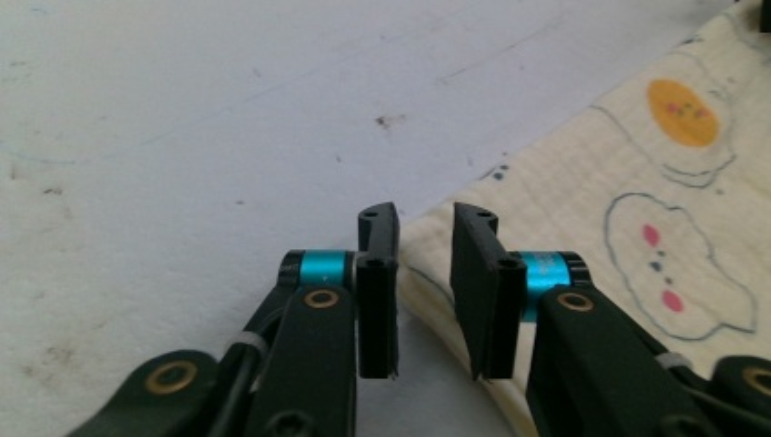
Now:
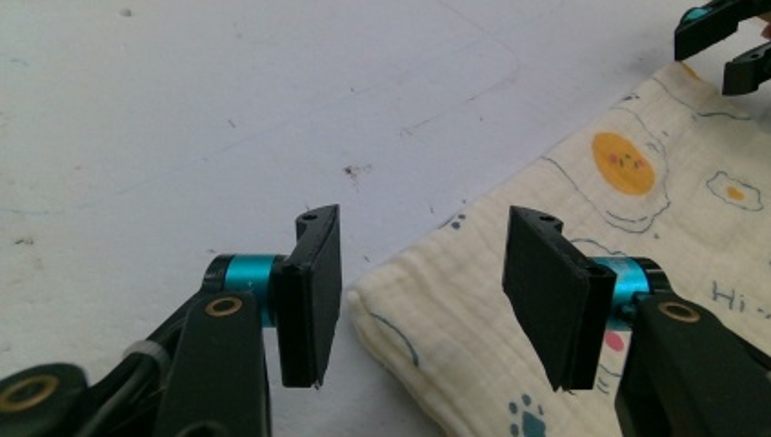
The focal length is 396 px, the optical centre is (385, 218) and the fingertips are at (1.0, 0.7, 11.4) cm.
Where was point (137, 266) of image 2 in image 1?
[165, 217]
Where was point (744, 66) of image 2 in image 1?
out of view
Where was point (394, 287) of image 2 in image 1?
[433, 240]
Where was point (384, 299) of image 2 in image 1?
[422, 252]
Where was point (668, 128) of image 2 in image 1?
[734, 74]
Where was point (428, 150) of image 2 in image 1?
[465, 99]
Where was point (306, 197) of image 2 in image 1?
[337, 148]
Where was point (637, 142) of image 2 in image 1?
[698, 90]
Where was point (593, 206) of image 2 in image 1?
[649, 158]
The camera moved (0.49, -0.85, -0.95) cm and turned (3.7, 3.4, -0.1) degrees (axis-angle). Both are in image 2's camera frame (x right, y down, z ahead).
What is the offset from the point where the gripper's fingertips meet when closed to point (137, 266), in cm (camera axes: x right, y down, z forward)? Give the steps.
In image 1: (165, 217)
Lens distortion: small
Corrected for the turn = (165, 217) rotated by (-3.7, -3.4, 0.1) degrees = (133, 243)
Shift in y = 243 - 266 = -23 px
Pixels from centre = 243 - 218 = 25 px
Depth = (focal length * move down - pixels from centre * move ahead) / shift = (396 * (-0.85) - 25 * (-0.95)) / (-23) = (-336.6 - (-23.75)) / (-23) = -312.85 / (-23) = 13.6 cm
Right of the camera = (x - centre x) * depth / focal length = (137 - 385) * 13.6 / 396 = -8.5 cm
Down from the camera = (y - centre y) * depth / focal length = (266 - 218) * 13.6 / 396 = 1.6 cm
From the fingertips = (right, down, depth) - fingertips = (-8.5, 1.6, 13.6) - (1.0, 0.7, 11.4) = (-9.5, 0.9, 2.2) cm
Between the fingers? no
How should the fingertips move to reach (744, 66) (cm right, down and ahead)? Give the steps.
In image 1: out of view, so can't triangulate
Depth by eye: about 23.0 cm
Right of the camera: about 21.0 cm
Down from the camera: about -8.9 cm
From the fingertips = (right, down, depth) - fingertips = (21.0, -8.9, 23.0) - (1.0, 0.7, 11.4) = (20.0, -9.6, 11.6) cm
Between the fingers? no
